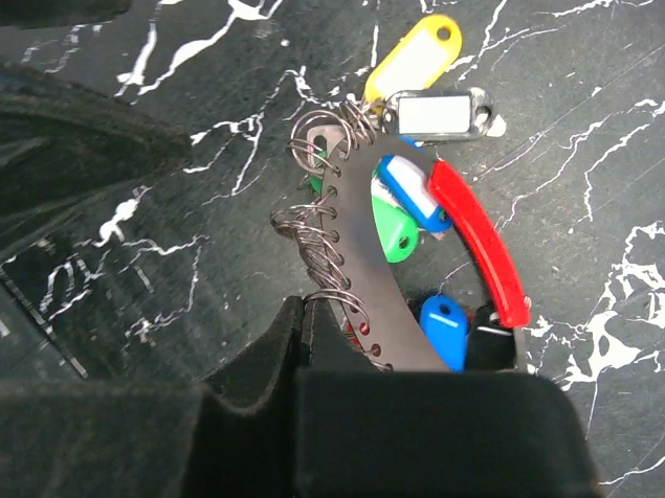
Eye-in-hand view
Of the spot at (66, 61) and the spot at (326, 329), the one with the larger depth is the spot at (66, 61).
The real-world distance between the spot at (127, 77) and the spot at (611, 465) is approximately 30.2 centimeters.
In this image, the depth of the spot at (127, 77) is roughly 22.3 centimeters.
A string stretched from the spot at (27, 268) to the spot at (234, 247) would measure 12.7 centimeters.
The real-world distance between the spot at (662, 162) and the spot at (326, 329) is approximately 16.9 centimeters.
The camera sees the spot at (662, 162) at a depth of 18.9 centimeters.
